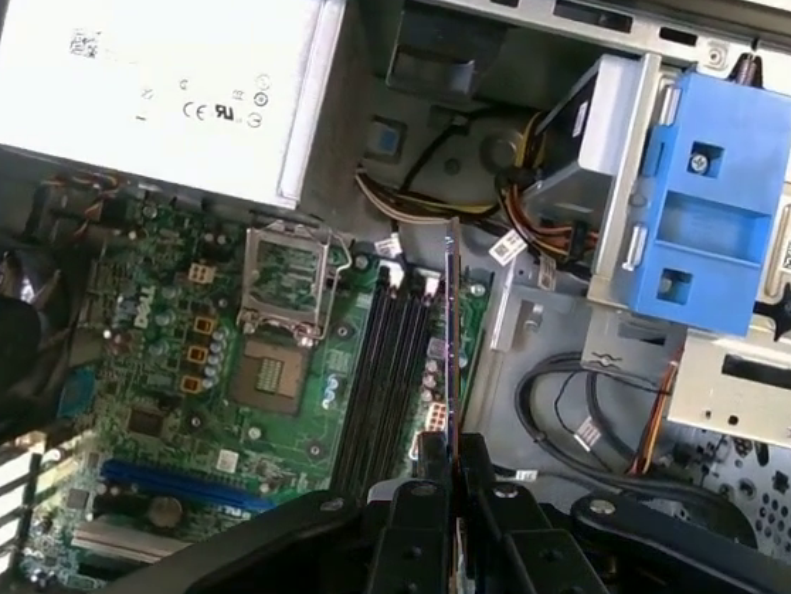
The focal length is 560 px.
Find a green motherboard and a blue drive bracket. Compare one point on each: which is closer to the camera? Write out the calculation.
Green motherboard: at (211, 390), depth ≈ 34.2 cm
Blue drive bracket: at (706, 193), depth ≈ 18.5 cm
Depths: 18.5 < 34.2
Closer to the camera: blue drive bracket
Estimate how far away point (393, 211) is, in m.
0.34
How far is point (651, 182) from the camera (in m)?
0.19
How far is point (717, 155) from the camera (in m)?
0.19
